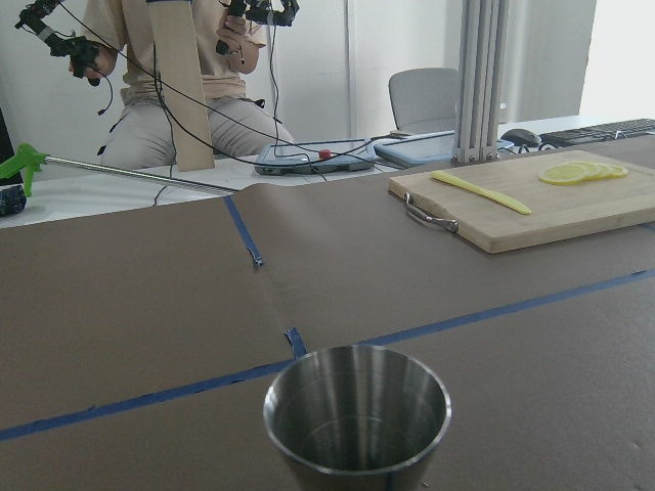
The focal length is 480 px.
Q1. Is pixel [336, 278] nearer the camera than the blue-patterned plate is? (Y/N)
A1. I don't see any blue-patterned plate in this image.

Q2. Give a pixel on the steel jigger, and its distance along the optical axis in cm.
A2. [355, 413], 14.7 centimetres

